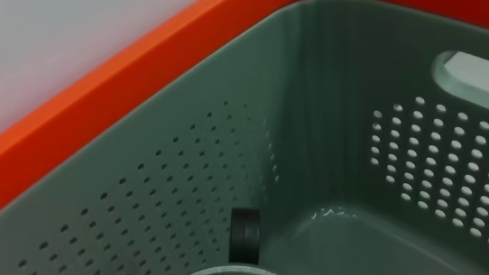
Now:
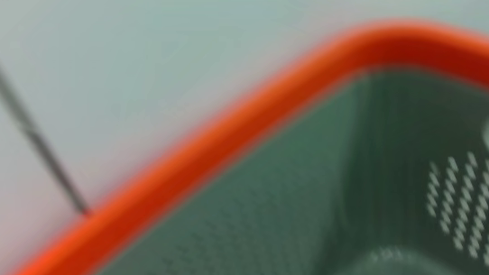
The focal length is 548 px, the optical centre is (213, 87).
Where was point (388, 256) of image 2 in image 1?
[328, 214]
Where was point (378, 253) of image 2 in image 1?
[317, 213]
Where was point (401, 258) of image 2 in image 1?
[342, 215]
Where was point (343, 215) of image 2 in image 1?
[277, 173]
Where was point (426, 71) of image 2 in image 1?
out of view
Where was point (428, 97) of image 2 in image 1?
[368, 28]
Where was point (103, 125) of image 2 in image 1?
out of view
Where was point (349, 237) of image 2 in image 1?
[285, 197]
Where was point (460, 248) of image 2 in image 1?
[408, 199]
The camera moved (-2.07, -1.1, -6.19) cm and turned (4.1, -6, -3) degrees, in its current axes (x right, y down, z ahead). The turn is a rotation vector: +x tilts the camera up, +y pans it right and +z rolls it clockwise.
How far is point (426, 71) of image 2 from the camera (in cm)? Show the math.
Match in image 1: out of view, so can't triangulate
Depth by eye ≈ 30.6 cm
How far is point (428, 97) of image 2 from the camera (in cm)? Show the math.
Match in image 1: (368, 28)
Lens distortion: small
With the camera's turn undone = (368, 28) rotated by (-4.1, 6, 3) degrees = (433, 76)
Disparity in y = 76 − 97 = -21 px
Pixels from centre = 76 − 87 = -11 px
Depth = (focal length × move down − pixels from centre × move ahead) / disparity = (548 × (-1.1) − (-11) × (-6.19)) / (-21) = (-602.8 − 68.09) / (-21) = -670.89 / (-21) = 31.9 cm
